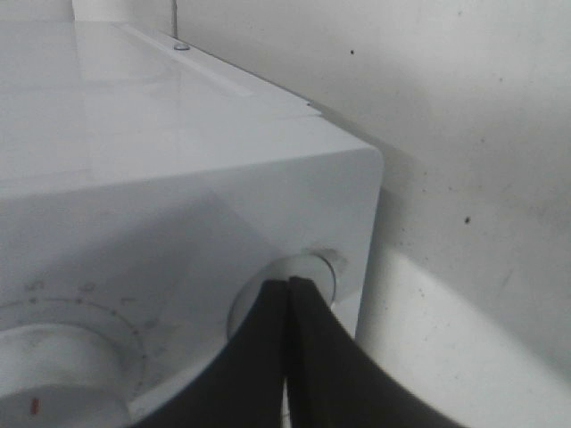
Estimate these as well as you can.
closer to viewer the spot at (x=83, y=108) vs the spot at (x=189, y=262): The spot at (x=189, y=262).
farther item, the spot at (x=374, y=53) vs the spot at (x=233, y=406): The spot at (x=374, y=53).
the spot at (x=319, y=404) z-depth: 6.5 cm.
depth to the spot at (x=8, y=115): 11.5 cm.
distance between the spot at (x=233, y=406) and the spot at (x=374, y=53): 11.6 cm.
the spot at (x=8, y=115) → the spot at (x=189, y=262) length: 6.2 cm.
distance from camera to the spot at (x=398, y=135): 14.0 cm.
